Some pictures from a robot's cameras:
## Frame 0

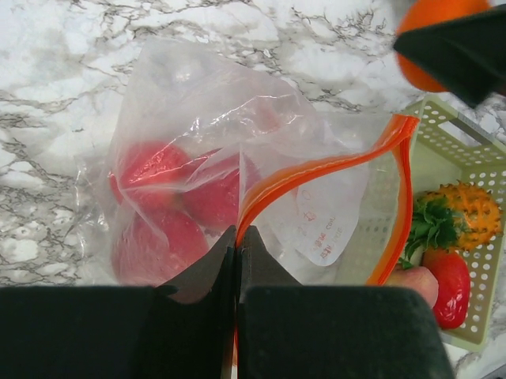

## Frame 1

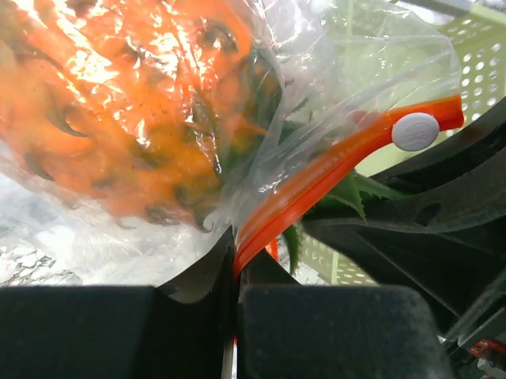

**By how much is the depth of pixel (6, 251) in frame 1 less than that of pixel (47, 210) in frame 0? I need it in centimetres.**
4.1 cm

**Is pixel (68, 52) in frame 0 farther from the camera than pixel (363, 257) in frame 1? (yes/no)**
yes

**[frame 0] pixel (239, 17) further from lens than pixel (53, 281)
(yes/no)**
yes

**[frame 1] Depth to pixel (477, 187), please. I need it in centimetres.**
8.3 cm

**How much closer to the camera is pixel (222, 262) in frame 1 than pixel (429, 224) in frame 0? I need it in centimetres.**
31.3 cm

